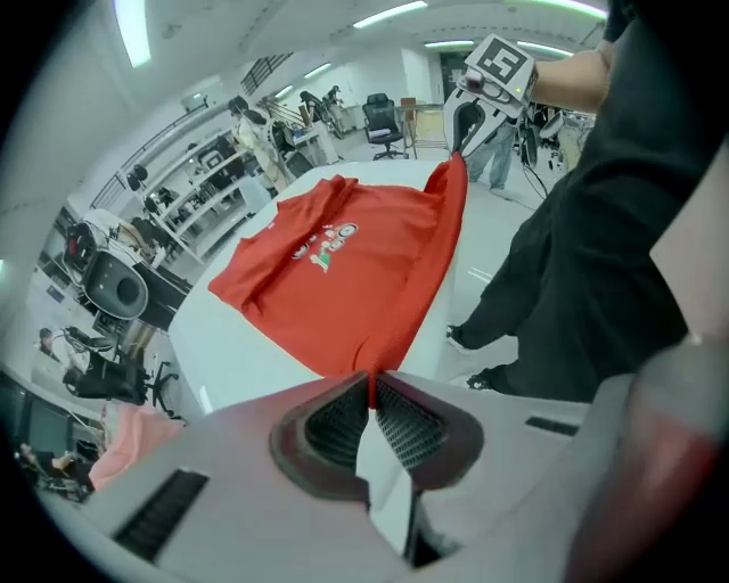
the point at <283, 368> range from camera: 202 millimeters
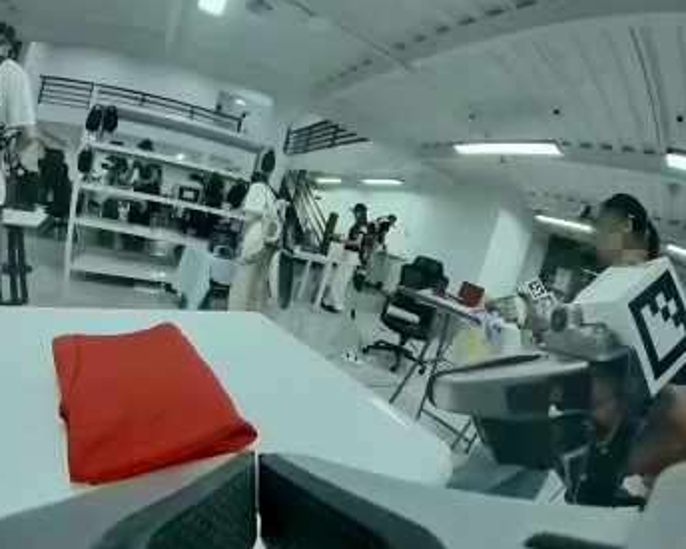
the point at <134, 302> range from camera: 2339 millimeters
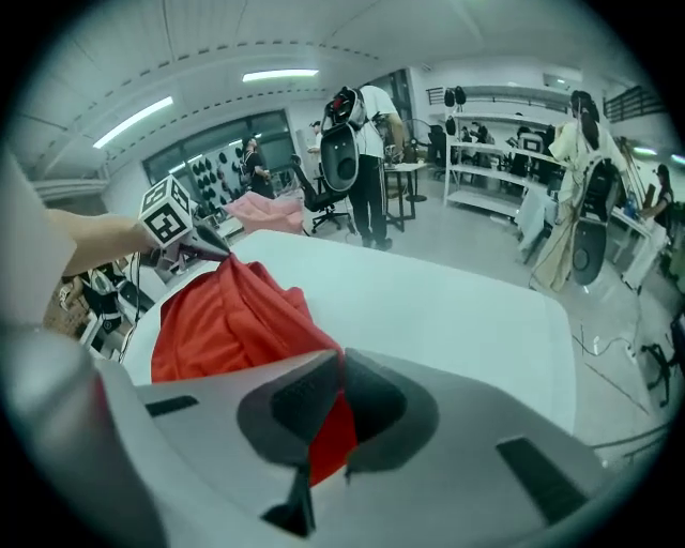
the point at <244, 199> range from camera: 1702 millimeters
